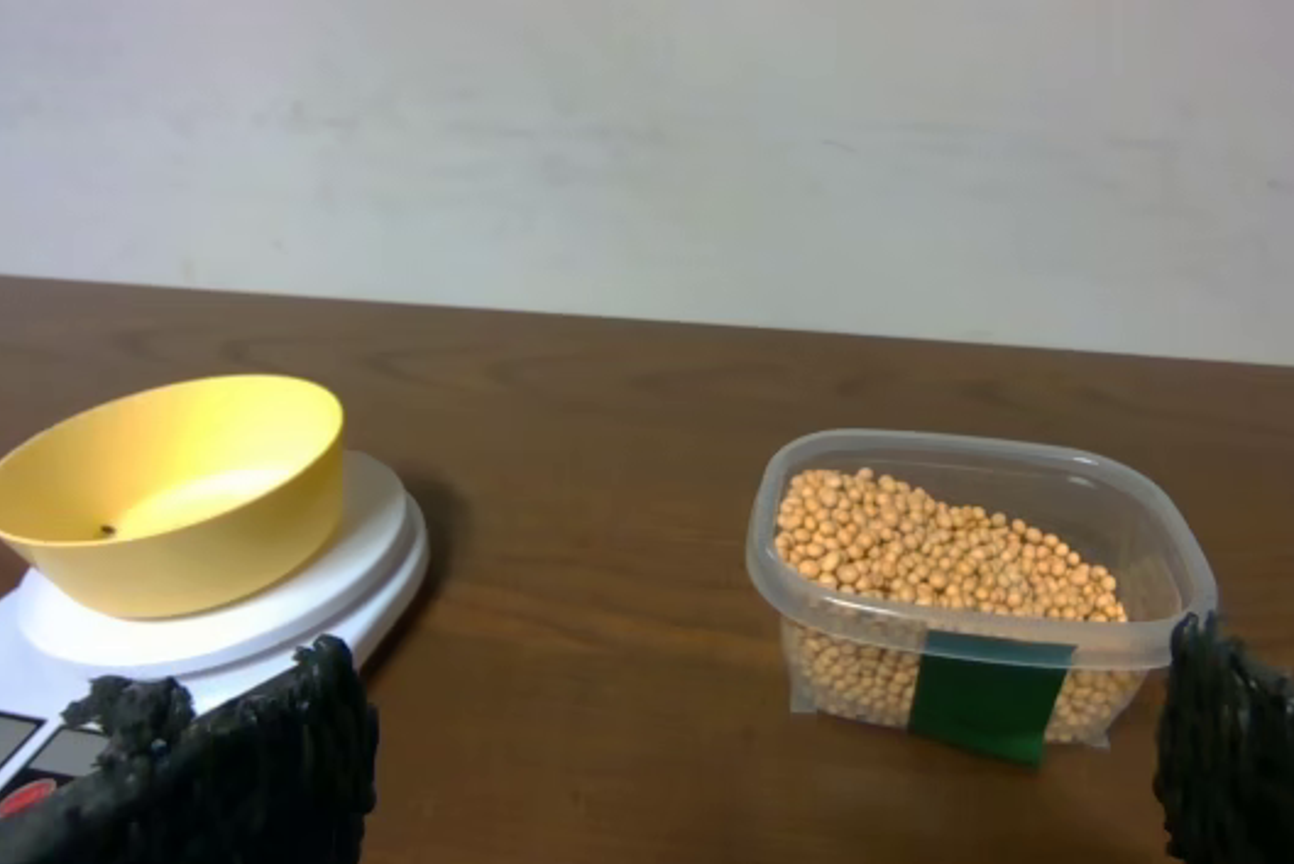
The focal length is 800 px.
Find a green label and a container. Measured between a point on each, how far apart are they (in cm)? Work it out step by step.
Green label: pixel (984, 701), depth ≈ 26.5 cm
Container: pixel (1033, 676), depth ≈ 25.3 cm
Gap across the image ≈ 1.7 cm
Depth gap = 26.5 - 25.3 = 1.2 cm
Distance = √(gap across the image² + depth gap²) = √(1.7² + 1.2²) = 2.1 cm
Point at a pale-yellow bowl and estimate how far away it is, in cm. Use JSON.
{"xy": [167, 500], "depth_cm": 32.4}
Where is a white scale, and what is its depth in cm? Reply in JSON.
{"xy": [50, 644], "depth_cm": 28.2}
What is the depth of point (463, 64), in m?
0.54
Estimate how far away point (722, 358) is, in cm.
56.7
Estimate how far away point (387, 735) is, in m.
0.29
